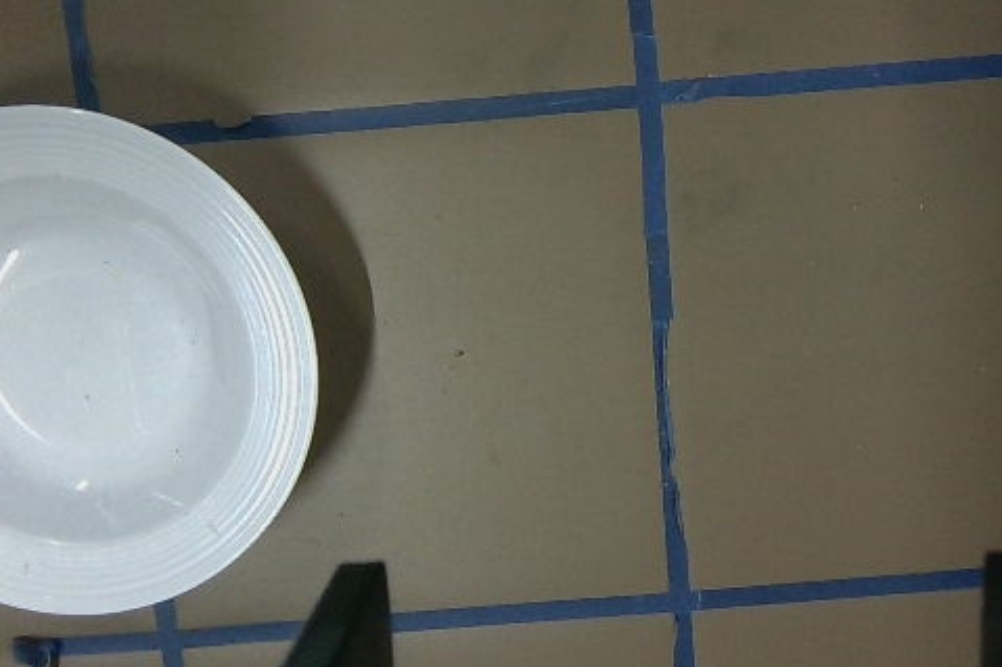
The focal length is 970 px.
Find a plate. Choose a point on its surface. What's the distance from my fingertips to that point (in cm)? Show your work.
Where the fingertips would meet: pixel (680, 584), depth ≈ 16.0 cm
Plate: pixel (126, 375), depth ≈ 43.7 cm
Forward = object depth − fingertip depth = 43.7 − 16.0 = 27.7 cm
Right of the fingertips ≈ -23.2 cm
Down from the fingertips ≈ 1.0 cm
Total distance = √(forward² + right² + down²) = √(27.7² + (-23.2)² + 1.0²) = 36.1 cm
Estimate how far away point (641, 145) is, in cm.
42.9
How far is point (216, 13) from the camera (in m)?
0.419
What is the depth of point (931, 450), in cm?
45.1
